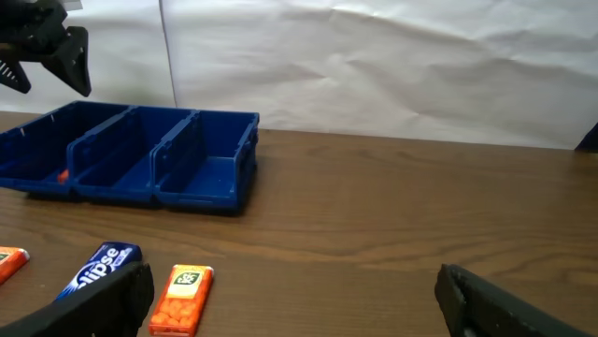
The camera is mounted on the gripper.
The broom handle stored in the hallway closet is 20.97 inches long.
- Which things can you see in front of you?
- Blue bins, a blue pack, two orange packs, a wooden table, a white backdrop, black gripper parts
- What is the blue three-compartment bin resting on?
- A brown wooden table
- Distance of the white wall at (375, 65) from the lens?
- roughly 54.2 cm
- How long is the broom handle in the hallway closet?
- 20.97 inches
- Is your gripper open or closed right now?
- The gripper is open, with its two fingers spread wide apart.
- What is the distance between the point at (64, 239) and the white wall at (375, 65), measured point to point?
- roughly 51.9 cm
